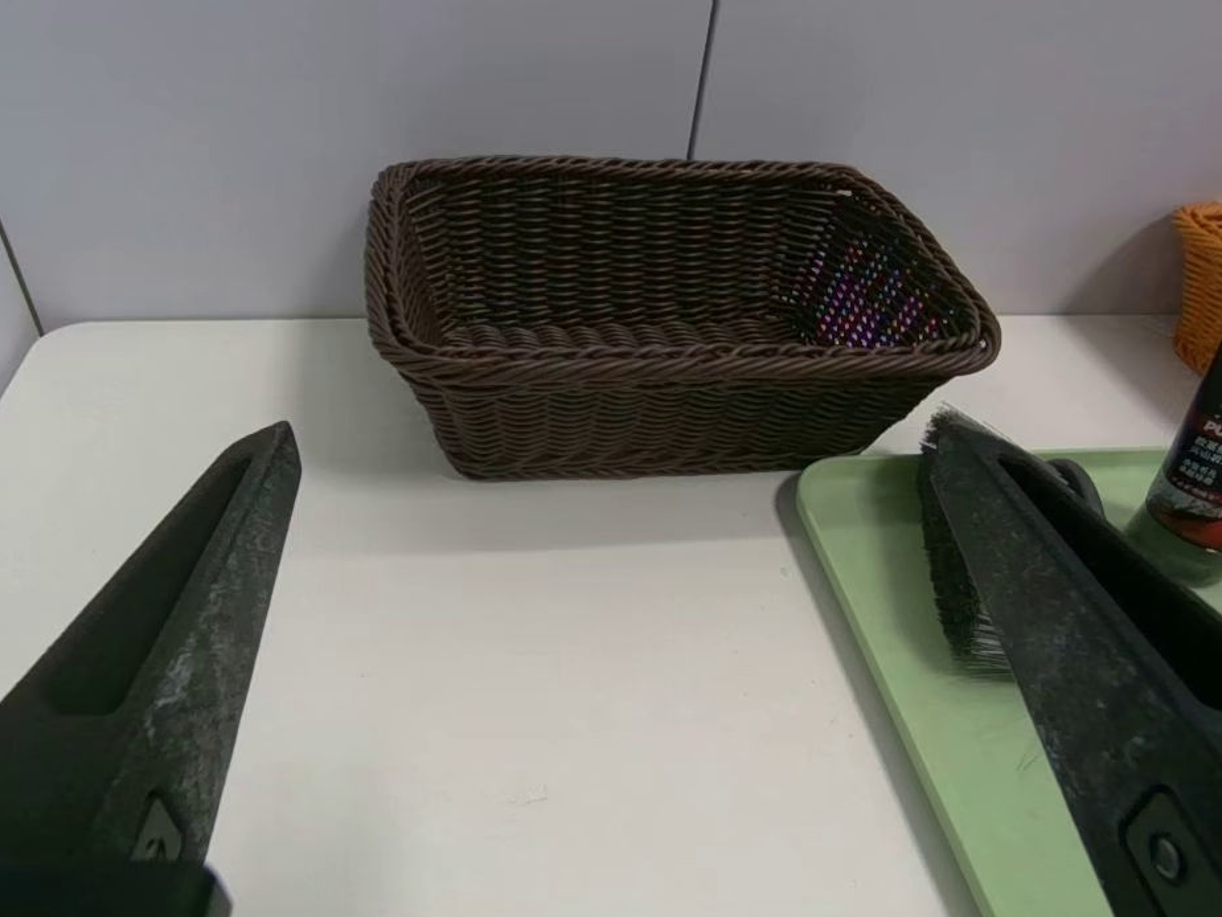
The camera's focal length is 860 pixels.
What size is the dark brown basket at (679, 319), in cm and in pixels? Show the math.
Actual size ≈ 29.6 cm
Opposite edges: (366, 318), (995, 318)
Apparent size = 995 - 366 = 629 px
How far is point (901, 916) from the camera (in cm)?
29.6
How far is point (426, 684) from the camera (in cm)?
35.4
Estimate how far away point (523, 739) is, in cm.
33.8
